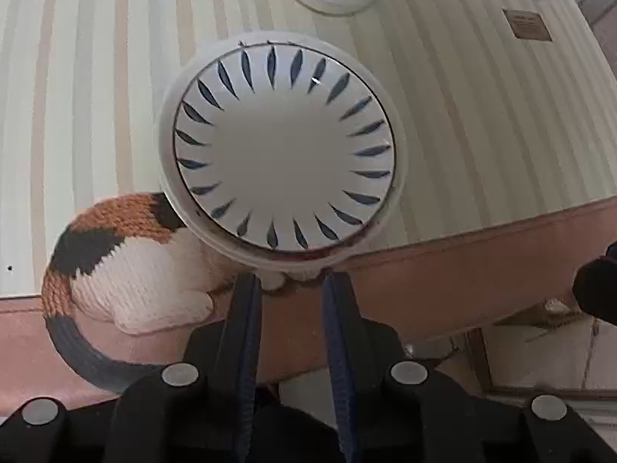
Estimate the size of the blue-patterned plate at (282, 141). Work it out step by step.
True span: about 19.1 cm
Opposite edges: (160, 148), (402, 148)
Span in the image = 402 - 160 = 242 px
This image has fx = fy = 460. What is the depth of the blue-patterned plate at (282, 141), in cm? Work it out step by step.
Depth = focal length * true span / span in the image = 460 * 19.1 / 242 = 36.3 cm
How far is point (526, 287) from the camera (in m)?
0.391
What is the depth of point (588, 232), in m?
0.431
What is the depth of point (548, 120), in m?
0.478
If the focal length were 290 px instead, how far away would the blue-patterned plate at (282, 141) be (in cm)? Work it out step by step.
Depth = focal length * true span / span in the image = 290 * 19.1 / 242 = 22.9 cm
